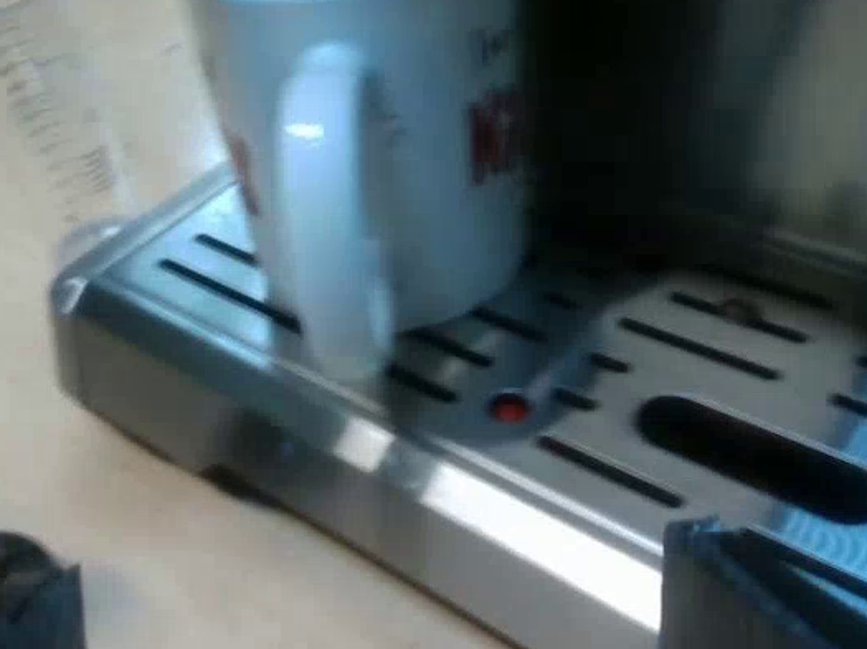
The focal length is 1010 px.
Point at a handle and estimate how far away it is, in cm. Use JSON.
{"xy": [326, 154], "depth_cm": 20.5}
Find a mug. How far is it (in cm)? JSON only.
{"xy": [367, 93], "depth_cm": 22.1}
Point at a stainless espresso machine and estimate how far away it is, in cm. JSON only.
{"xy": [674, 360], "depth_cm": 26.0}
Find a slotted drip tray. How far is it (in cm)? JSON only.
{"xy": [616, 398], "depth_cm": 25.3}
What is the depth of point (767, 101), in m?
0.262
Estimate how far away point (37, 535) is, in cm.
31.8
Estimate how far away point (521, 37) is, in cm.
25.1
